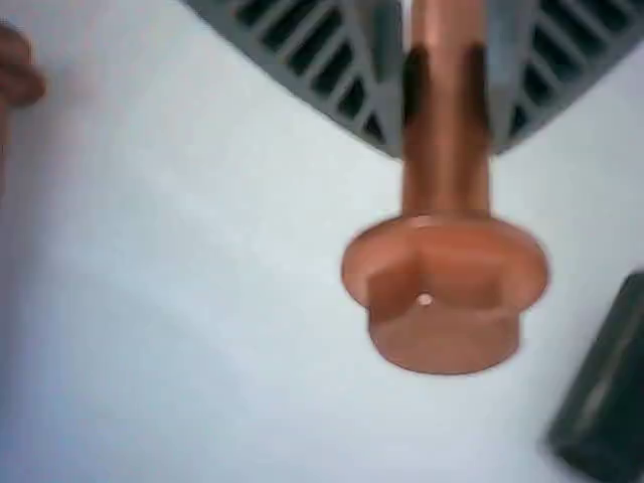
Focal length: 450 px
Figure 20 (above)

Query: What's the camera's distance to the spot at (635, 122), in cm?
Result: 17 cm
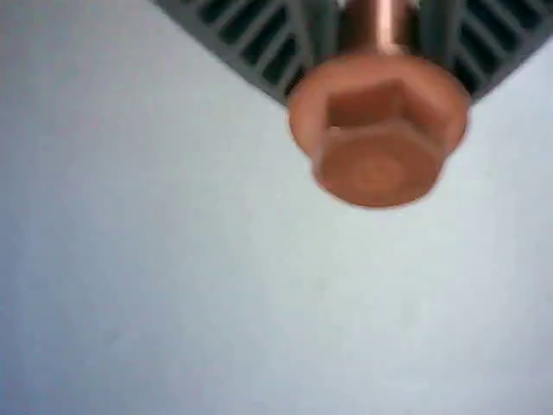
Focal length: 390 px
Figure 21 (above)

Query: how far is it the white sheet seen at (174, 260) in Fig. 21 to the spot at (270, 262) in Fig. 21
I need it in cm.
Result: 5 cm
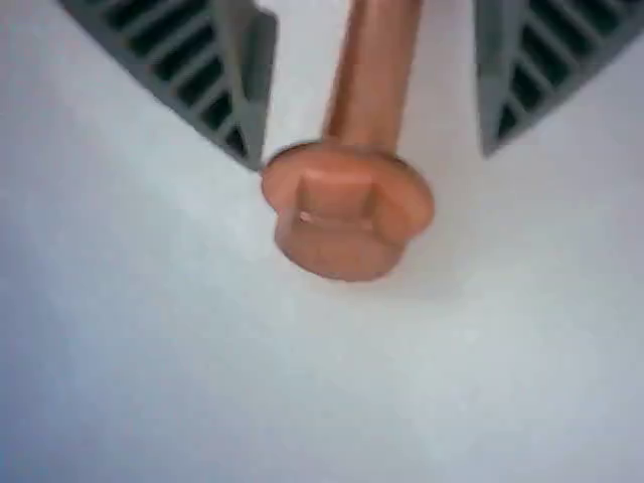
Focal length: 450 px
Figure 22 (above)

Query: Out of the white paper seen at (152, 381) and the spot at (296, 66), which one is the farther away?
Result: the white paper seen at (152, 381)
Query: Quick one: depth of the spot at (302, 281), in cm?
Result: 15 cm
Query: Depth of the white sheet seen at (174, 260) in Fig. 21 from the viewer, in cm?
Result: 22 cm
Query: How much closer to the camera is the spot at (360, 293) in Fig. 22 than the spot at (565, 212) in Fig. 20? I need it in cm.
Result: 3 cm
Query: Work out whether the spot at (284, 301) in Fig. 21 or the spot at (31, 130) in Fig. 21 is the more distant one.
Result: the spot at (284, 301) in Fig. 21
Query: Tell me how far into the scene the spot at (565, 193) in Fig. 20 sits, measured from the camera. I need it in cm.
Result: 18 cm
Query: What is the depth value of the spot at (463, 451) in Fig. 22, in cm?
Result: 18 cm
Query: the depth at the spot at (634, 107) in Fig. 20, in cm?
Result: 17 cm
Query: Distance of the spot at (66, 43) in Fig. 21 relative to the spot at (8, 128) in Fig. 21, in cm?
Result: 5 cm
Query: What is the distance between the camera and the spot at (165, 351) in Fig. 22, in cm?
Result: 17 cm
